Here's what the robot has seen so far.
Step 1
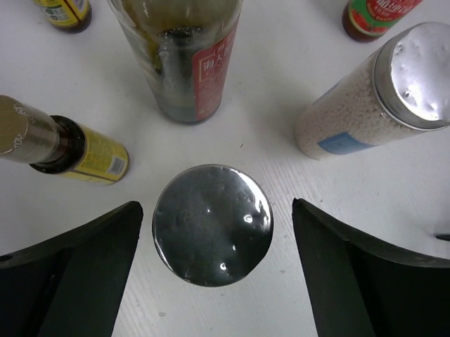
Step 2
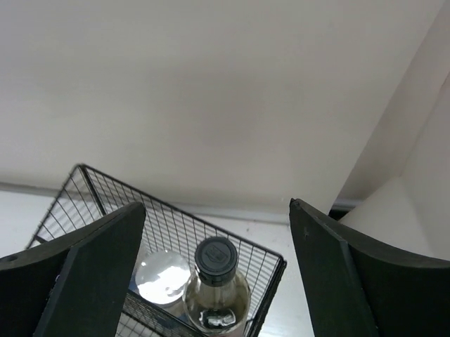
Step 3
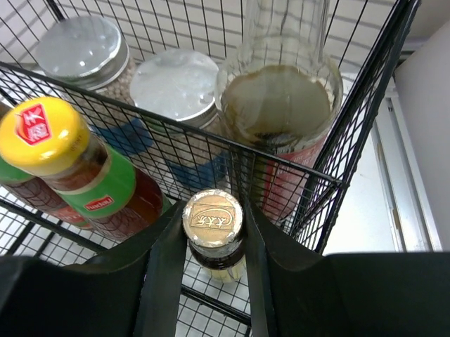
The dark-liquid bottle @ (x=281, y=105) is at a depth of 0.133 meters.
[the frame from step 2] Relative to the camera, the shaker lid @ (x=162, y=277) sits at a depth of 0.284 meters.
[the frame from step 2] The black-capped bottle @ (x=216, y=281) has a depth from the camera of 0.199 meters.
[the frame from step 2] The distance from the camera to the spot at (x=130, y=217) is 0.128 meters.
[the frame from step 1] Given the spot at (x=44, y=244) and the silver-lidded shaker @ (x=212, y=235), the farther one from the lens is the silver-lidded shaker @ (x=212, y=235).
